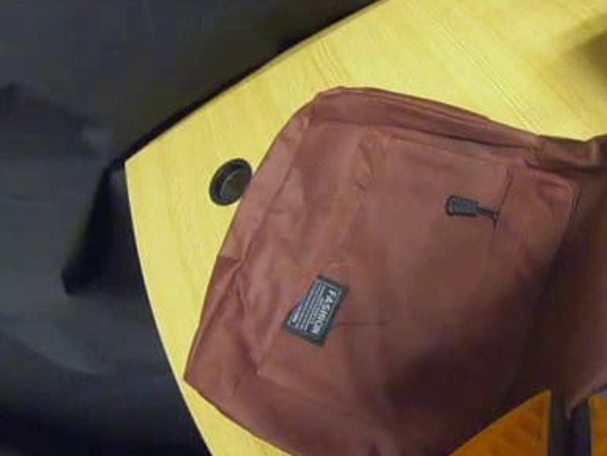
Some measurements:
<question>Next, the distance between the maroon schoolbag at column 429, row 273 and pixel column 262, row 131. (Unit: inches)</question>
<answer>10.5</answer>
<question>Judging from the image, how far is pixel column 404, row 387 from pixel column 383, row 232, in inches?</question>
<answer>4.6</answer>
<question>Estimate the camera's range to the maroon schoolbag at column 429, row 273. (Unit: inches)</question>
<answer>12.8</answer>
<question>Please tell me the depth of pixel column 164, row 223 as seen from the camera. (Unit: inches)</question>
<answer>20.9</answer>
<question>How far are pixel column 145, row 115 and pixel column 182, row 85 from each other, in inches?</question>
<answer>2.3</answer>
